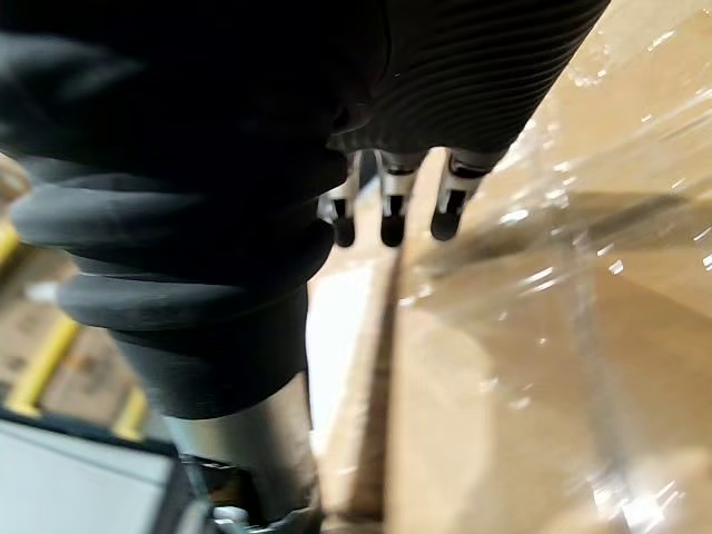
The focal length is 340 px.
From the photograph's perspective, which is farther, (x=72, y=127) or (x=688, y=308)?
(x=688, y=308)

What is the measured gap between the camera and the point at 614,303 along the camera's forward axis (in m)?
0.115

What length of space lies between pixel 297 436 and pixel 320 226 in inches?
2.21

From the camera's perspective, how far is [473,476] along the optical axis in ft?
0.394

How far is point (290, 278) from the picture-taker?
6.0 cm

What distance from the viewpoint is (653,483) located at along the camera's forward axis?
89 millimetres

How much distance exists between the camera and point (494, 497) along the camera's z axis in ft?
0.370

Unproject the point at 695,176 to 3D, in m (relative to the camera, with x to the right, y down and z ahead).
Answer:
(0.121, -0.037, 0.116)

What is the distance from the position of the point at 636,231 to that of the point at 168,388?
154mm

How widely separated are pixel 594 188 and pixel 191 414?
0.164m

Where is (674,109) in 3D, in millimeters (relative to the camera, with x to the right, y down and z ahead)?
(127, -67, 129)

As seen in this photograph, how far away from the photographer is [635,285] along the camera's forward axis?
0.372 feet

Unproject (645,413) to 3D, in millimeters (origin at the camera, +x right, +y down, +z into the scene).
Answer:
(86, 38, 97)

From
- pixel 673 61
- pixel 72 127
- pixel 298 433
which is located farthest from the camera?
pixel 673 61

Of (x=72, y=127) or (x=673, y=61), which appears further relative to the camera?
(x=673, y=61)

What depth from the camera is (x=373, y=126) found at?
0.080 m

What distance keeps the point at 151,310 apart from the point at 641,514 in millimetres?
127

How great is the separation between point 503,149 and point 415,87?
4.0 cm

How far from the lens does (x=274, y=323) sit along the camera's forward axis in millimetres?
66

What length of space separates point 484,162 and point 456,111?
0.110 feet

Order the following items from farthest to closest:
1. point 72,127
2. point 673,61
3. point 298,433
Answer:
1. point 673,61
2. point 298,433
3. point 72,127

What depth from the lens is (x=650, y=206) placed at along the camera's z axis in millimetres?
121

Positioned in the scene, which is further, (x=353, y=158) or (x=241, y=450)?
(x=353, y=158)
